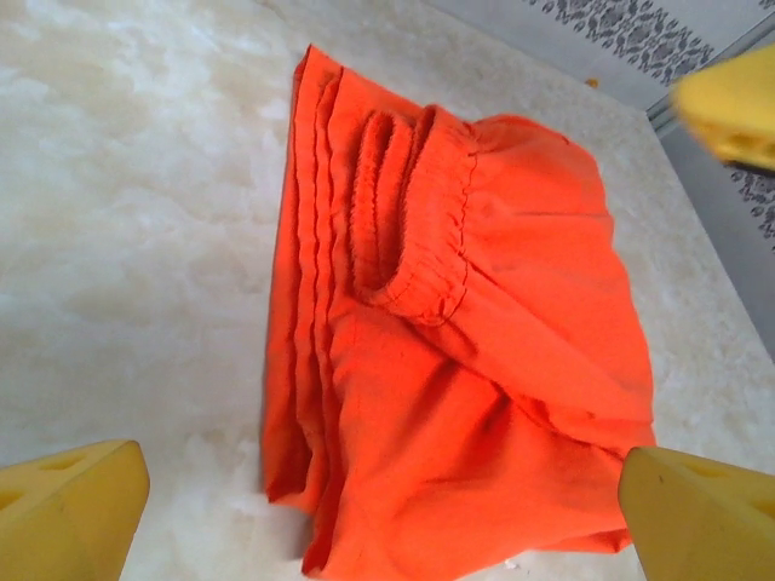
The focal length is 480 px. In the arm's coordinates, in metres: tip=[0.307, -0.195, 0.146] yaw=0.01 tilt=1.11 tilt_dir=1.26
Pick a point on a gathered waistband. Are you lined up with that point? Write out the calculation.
Gathered waistband: pixel (418, 243)
Spot straight below the gripper: (205, 527)
Offset right in the picture: about 0.075 m
Offset up in the picture: about 0.142 m
Picture right, in the arm's axes = (cos(yaw), sin(yaw)) = (cos(0.01), sin(0.01)) = (1.000, 0.010)
Picture up, in the arm's axes = (-sin(yaw), cos(yaw)) = (-0.010, 1.000)
Move = offset right * picture right + offset up * picture up = 0.075 * (1.000, 0.010) + 0.142 * (-0.010, 1.000) = (0.074, 0.143) m
Goal = tip + move = (0.307, -0.195) + (0.074, 0.143) = (0.381, -0.052) m
Distance to move = sqrt(0.074^2 + 0.143^2) = 0.161 m
Lined up (within 0.02 m)? 0.161 >= 0.02, so no
